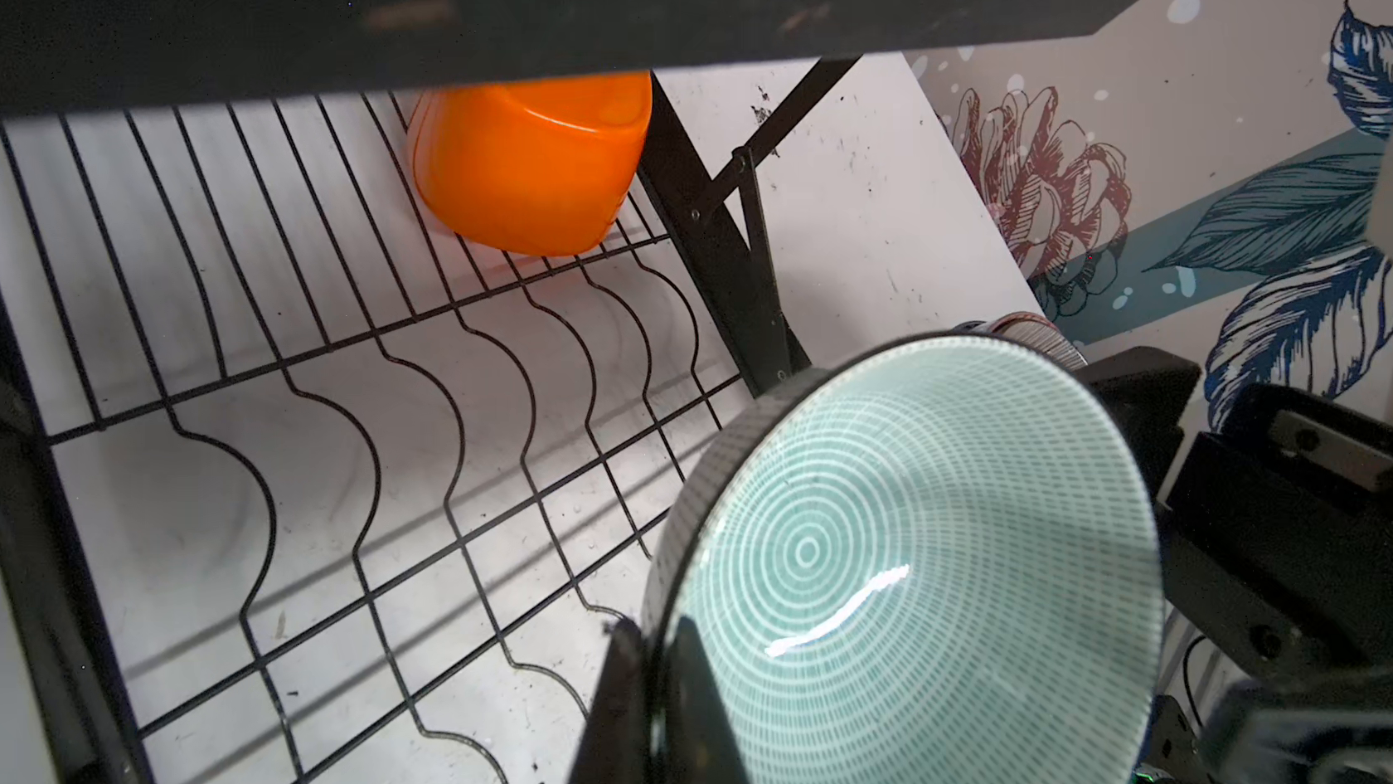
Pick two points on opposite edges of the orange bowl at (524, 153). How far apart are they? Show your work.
Actual span ≈ 10.3 cm
Edges: (415, 179), (637, 161)
Span in the image = sqrt((637 - 415)^2 + (179 - 161)^2) = 223 px
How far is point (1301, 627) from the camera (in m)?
0.144
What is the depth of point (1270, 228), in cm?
49.2
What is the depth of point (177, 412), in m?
0.191
